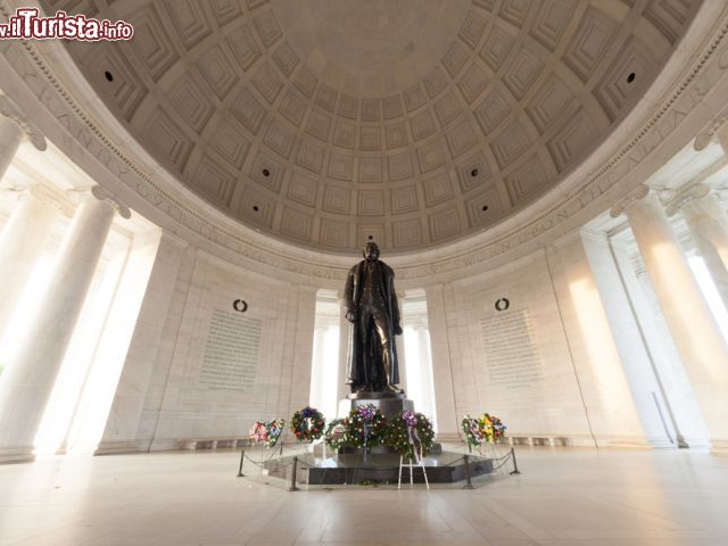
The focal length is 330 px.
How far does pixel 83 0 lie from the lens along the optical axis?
11177 millimetres

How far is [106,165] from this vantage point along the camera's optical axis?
11.7m

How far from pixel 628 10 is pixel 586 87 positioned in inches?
102

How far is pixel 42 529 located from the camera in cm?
306

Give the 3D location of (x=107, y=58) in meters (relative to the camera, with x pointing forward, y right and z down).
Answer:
(12.23, -9.27, -7.76)

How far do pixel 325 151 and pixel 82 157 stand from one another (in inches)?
492

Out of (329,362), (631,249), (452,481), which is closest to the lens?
(452,481)

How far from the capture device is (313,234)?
20.5 m

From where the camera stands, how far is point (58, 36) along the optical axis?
379 inches

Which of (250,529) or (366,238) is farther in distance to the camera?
(366,238)

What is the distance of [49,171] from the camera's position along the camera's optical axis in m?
10.9

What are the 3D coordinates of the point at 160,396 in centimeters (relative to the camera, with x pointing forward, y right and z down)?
(1253, -754, 459)

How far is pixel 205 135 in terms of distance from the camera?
16368 mm

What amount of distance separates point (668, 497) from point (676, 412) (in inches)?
402

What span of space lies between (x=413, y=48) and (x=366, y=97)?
366 centimetres

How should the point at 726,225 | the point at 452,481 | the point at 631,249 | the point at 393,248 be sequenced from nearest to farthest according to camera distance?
the point at 452,481 → the point at 726,225 → the point at 631,249 → the point at 393,248

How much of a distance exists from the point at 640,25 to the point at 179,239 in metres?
19.2

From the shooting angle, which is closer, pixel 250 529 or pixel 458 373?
pixel 250 529

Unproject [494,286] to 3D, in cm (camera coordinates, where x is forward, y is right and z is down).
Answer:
(1699, 675, 67)

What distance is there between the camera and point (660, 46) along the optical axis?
11014 mm

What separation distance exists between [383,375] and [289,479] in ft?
10.5

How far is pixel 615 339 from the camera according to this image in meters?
11.8

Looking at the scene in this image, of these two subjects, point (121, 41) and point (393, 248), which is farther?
point (393, 248)
